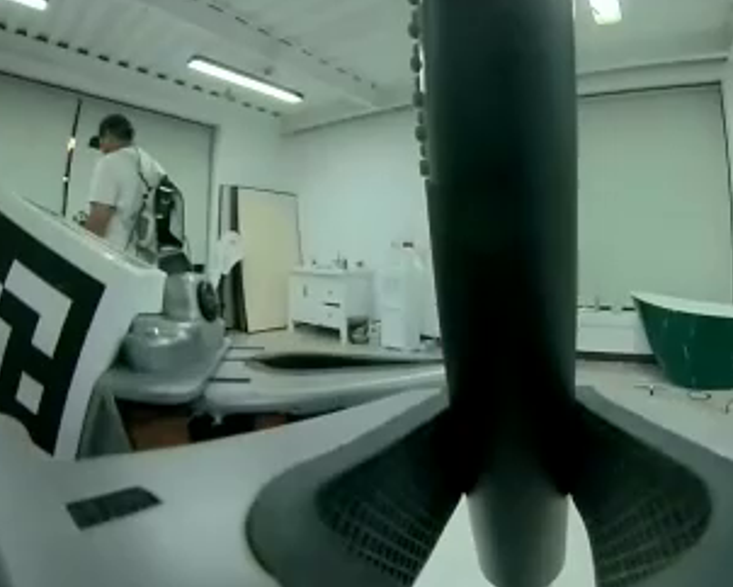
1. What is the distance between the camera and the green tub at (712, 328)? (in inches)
It's roughly 82.3 in from the lens.
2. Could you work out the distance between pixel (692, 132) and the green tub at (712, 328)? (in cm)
Somewhere around 212.3 cm.
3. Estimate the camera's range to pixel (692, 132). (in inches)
It's roughly 96.6 in from the lens.
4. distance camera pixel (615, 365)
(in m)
It's about 3.210 m away.
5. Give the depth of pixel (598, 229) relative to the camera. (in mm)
Estimated at 3384 mm.
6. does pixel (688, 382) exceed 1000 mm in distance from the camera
Yes.
